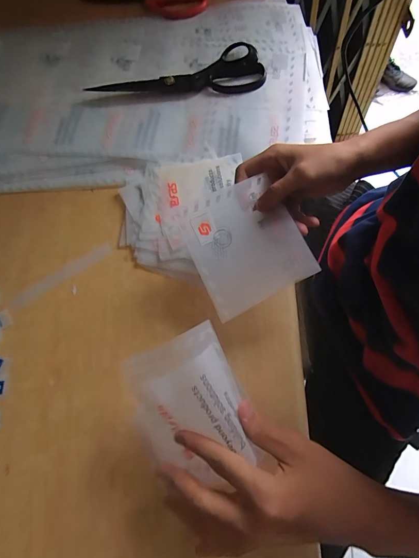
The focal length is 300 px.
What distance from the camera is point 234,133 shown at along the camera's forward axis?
387 mm

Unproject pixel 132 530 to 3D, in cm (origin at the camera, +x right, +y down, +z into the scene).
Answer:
(-6.2, 22.0, 30.8)

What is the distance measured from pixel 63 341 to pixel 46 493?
136mm

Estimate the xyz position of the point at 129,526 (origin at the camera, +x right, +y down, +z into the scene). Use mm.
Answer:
(-65, 217, 309)

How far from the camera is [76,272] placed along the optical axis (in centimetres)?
38.0

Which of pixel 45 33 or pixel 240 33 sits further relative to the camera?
pixel 45 33

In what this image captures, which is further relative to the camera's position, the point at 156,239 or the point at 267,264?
the point at 156,239

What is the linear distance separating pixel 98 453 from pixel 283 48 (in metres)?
0.56

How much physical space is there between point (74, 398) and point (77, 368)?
0.03 m

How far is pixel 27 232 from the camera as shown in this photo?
40.5 centimetres

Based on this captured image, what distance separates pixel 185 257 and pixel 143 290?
0.06m

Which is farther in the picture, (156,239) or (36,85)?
(36,85)

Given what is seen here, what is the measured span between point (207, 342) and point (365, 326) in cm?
24.1

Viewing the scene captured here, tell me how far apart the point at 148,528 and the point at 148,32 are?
0.62 m

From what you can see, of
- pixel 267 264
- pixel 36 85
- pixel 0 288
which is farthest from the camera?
pixel 36 85

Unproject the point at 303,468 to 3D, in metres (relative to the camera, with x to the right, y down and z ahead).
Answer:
(0.074, 0.140, 0.234)

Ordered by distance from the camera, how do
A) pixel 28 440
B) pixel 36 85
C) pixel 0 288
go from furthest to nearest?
pixel 36 85 > pixel 0 288 > pixel 28 440

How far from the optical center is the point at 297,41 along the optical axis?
0.42m

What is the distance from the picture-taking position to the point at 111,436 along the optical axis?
1.092 ft

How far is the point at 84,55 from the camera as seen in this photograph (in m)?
0.46

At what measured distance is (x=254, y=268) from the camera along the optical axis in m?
0.30

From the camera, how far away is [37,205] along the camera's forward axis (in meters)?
0.41

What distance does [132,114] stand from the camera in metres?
0.42
